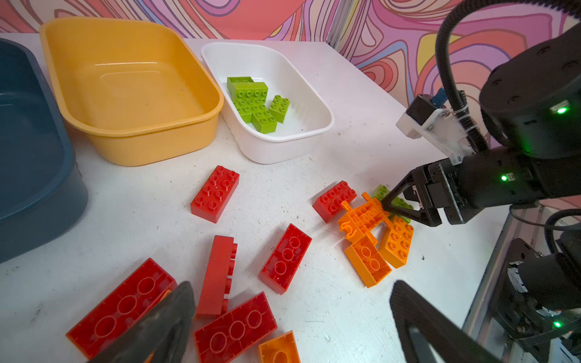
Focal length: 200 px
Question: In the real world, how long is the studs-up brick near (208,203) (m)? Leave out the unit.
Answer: 0.07

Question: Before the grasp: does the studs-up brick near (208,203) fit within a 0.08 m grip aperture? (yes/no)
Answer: Yes.

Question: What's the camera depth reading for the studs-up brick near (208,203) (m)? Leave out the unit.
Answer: 0.23

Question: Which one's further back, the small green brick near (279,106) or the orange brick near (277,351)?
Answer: small green brick

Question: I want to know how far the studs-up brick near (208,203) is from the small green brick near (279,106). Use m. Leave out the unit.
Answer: 0.23

